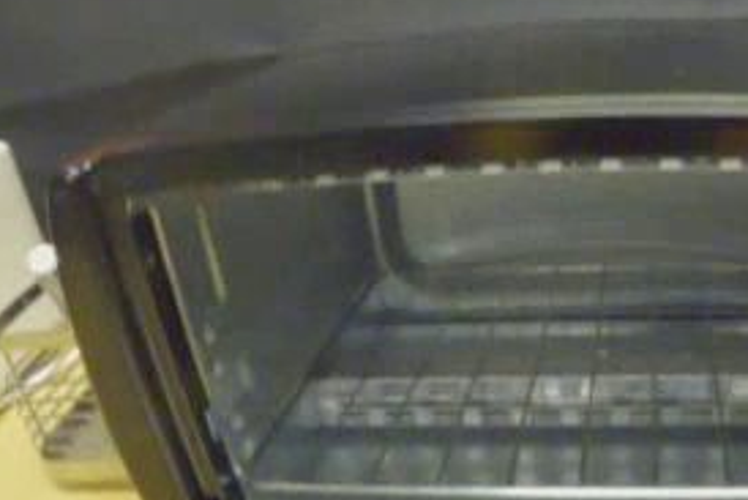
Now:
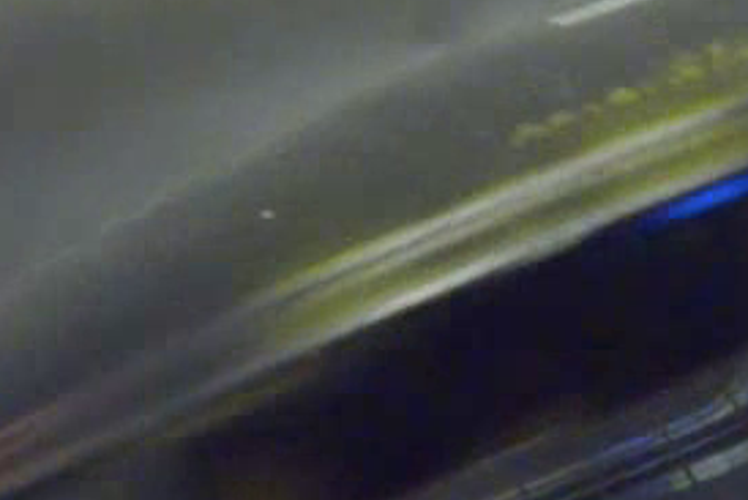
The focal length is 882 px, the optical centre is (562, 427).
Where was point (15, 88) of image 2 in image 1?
out of view
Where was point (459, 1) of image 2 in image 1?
out of view
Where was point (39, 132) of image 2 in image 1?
out of view
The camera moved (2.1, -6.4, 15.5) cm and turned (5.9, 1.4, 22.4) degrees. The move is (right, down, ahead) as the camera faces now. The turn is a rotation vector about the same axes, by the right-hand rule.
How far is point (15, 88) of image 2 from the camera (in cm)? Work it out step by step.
Match in image 1: out of view, so can't triangulate
Estimated depth ≈ 35.1 cm
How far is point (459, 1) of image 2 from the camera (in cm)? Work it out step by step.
Match in image 1: out of view, so can't triangulate
Estimated depth ≈ 38.6 cm
